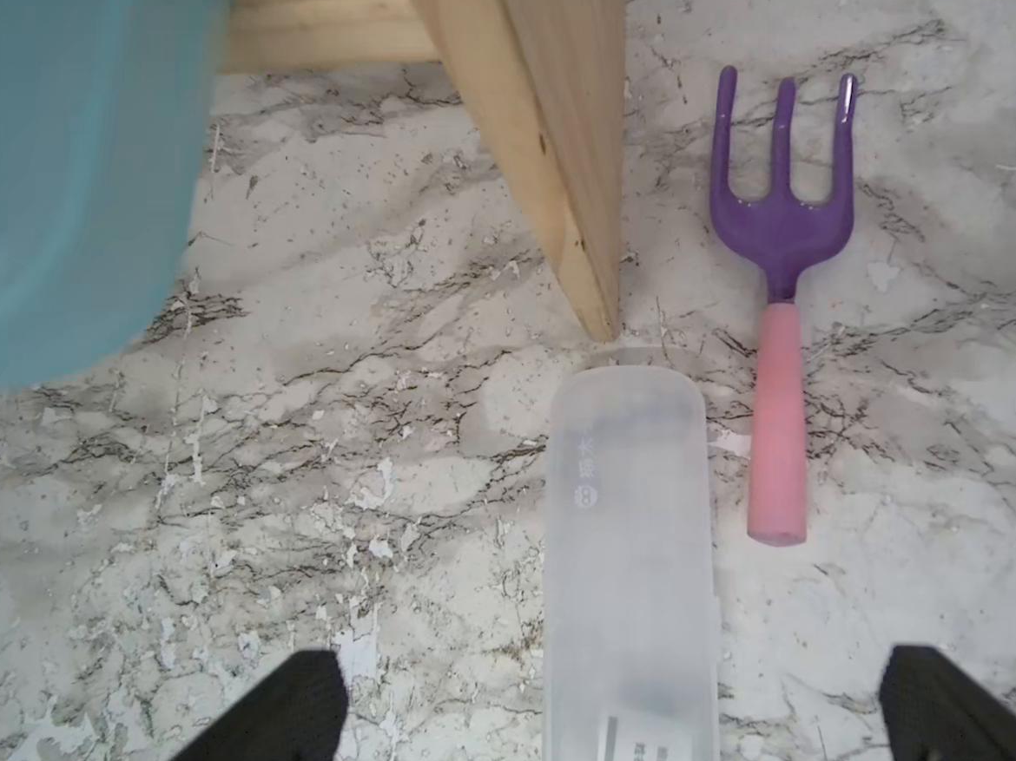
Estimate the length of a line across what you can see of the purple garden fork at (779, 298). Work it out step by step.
Physical span ≈ 21.2 cm
Opposite edges: (775, 544), (784, 80)
Span in the image = √((784 - 775)² + (544 - 80)²) = 464 px
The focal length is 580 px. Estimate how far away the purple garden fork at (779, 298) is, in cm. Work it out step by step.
Distance from the camera = focal length × physical span / span in the image = 580 × 21.2 / 464 = 26.5 cm
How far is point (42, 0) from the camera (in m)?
0.075
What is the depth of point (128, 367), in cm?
32.4
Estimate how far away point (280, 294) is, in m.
0.323
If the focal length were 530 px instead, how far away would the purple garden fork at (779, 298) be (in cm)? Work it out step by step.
Distance from the camera = focal length × physical span / span in the image = 530 × 21.2 / 464 = 24.2 cm
